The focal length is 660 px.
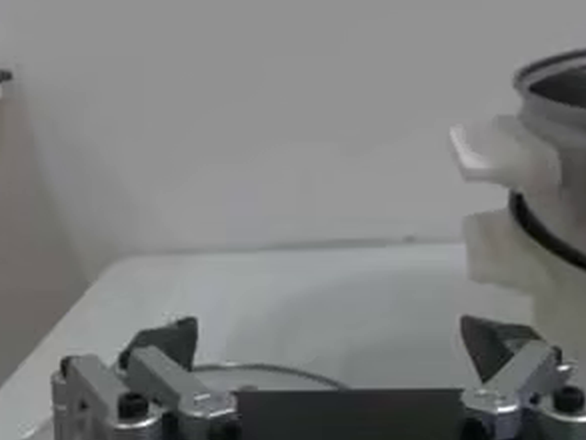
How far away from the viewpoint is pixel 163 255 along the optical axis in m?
0.747

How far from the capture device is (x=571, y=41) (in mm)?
616

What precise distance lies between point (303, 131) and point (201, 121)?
10.8cm

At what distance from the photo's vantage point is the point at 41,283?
0.783 m

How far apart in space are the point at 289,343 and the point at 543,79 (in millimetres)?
290

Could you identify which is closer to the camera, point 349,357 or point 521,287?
point 521,287

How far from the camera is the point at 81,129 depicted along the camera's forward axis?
0.706 meters

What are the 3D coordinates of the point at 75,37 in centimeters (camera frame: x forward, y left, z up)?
(66.9, 22.6, 19.0)

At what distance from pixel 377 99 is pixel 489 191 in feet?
0.499

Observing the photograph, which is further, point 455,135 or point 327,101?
point 327,101

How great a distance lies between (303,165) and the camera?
27.32 inches

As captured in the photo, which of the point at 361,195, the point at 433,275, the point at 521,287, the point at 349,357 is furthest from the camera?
the point at 361,195

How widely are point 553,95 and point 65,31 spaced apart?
0.496 metres

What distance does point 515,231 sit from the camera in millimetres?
340

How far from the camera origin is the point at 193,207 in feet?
2.381

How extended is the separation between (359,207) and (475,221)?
32.5cm

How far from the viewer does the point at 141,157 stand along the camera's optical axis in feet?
2.330

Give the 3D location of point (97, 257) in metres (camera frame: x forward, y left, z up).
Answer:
(0.761, 0.225, -0.041)

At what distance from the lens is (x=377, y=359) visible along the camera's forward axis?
1.680ft

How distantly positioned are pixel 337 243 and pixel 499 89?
0.233 meters

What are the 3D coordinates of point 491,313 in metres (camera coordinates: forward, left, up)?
(0.558, -0.167, -0.077)

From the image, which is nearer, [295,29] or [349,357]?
[349,357]

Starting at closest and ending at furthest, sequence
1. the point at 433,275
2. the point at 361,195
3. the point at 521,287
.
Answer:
the point at 521,287
the point at 433,275
the point at 361,195
